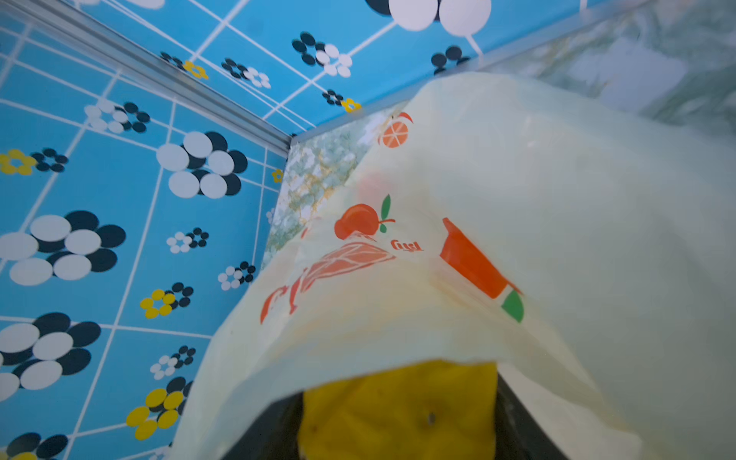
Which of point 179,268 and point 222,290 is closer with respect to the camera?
point 179,268

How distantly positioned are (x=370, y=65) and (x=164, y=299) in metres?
0.520

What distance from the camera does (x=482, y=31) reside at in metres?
0.299

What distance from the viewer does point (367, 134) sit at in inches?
15.68

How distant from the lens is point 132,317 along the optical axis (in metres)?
0.430

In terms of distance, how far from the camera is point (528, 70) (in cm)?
25.7

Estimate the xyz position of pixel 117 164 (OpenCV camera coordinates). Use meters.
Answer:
(-0.444, -0.091, 0.420)

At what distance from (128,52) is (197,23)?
157 millimetres

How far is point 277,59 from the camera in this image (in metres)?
0.397

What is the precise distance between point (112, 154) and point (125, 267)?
173 mm

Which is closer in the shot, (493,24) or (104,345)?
(493,24)

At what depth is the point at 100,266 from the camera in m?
0.404

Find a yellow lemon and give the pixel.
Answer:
(398, 406)

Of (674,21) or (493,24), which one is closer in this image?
(674,21)

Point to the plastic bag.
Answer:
[538,191]

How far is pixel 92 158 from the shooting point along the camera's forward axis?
400mm

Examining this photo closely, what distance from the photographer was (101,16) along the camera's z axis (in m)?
0.375

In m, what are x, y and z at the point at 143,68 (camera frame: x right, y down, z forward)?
(-0.411, -0.244, 0.430)

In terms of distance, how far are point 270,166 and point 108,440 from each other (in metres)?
0.519
